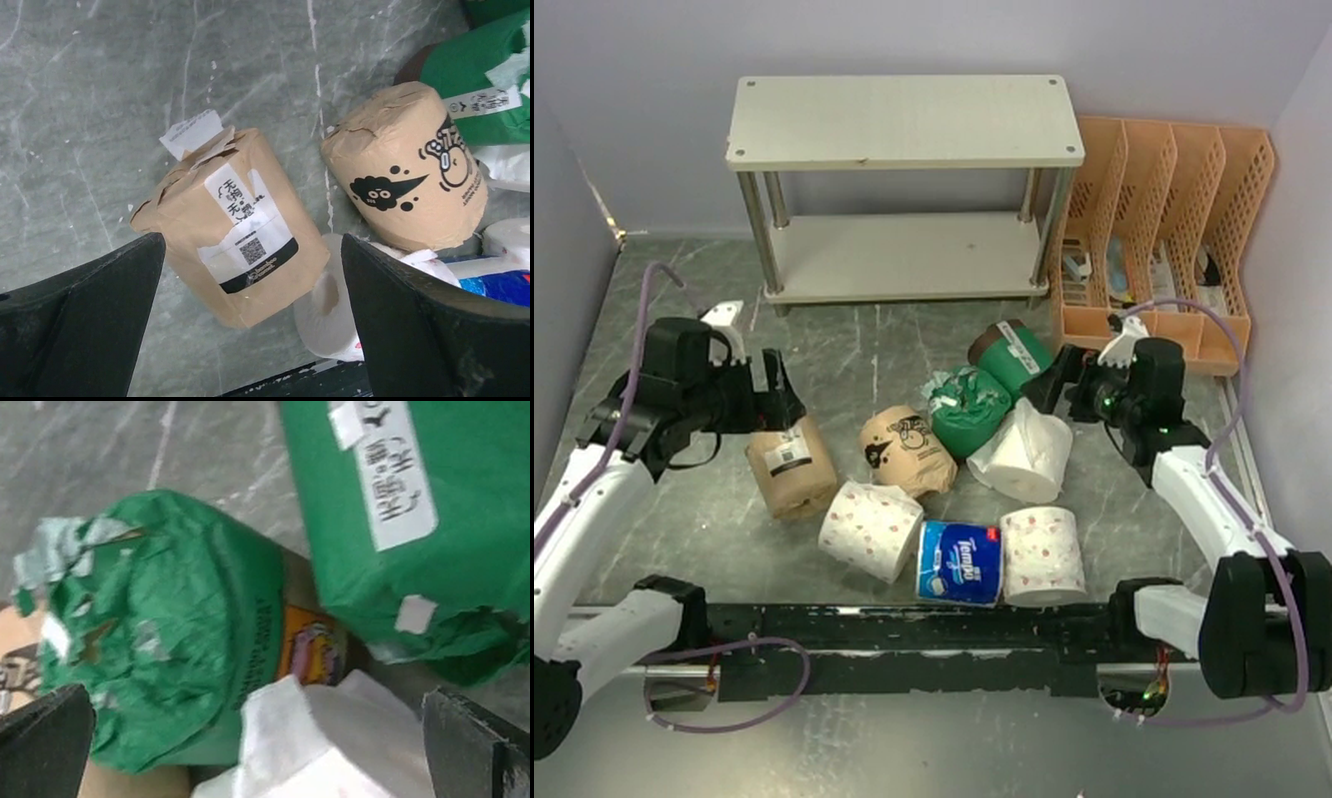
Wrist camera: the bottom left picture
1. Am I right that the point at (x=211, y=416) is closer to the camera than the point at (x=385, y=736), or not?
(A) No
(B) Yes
A
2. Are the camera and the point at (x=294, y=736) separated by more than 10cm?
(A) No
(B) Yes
B
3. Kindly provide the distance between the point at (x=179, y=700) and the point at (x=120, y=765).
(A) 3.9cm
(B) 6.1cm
A
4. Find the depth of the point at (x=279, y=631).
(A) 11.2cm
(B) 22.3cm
B
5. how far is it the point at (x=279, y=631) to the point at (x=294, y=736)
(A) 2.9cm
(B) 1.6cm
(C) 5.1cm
C
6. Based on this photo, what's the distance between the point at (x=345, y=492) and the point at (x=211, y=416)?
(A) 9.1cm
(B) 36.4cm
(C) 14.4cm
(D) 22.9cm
D
